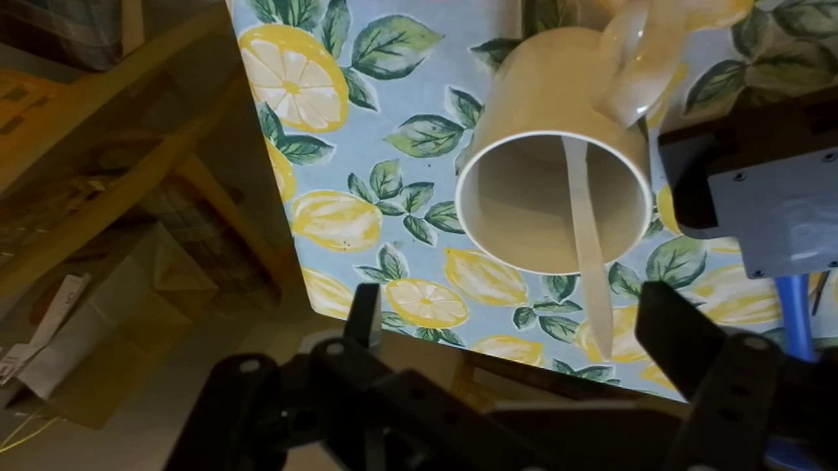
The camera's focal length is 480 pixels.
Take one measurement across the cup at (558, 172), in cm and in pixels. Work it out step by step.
Physical span ≈ 12.2 cm
Edges: (540, 273), (586, 28)
Span in the image = √((586 - 540)² + (273 - 28)²) = 249 px
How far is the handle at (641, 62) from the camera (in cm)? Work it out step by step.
Physical span ≈ 3.0 cm
Edges: (605, 61), (677, 64)
Span in the image = √((677 - 605)² + (64 - 61)²) = 72 px
Depth = focal length · physical span / span in the image = 480 · 3.0 / 72 = 20.0 cm
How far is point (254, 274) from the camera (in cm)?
110.5
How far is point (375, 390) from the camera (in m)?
0.092
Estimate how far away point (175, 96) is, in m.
1.424
